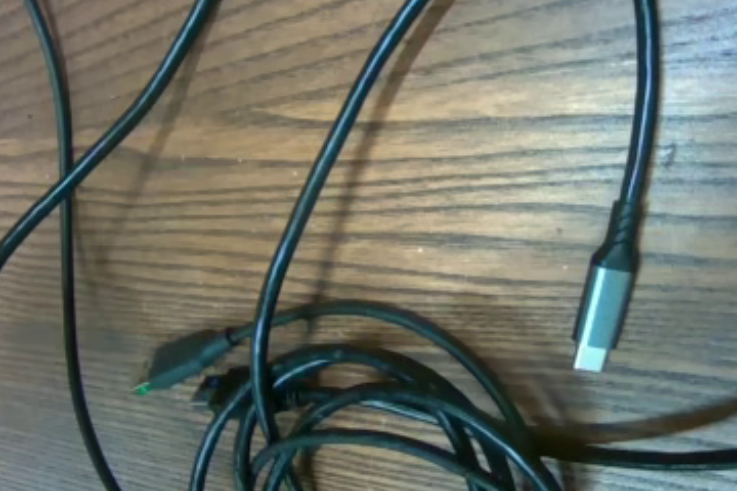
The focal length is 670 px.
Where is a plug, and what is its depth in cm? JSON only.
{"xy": [611, 275], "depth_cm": 15.7}
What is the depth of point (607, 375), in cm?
17.0
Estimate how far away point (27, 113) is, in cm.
24.8
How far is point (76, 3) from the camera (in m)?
0.226
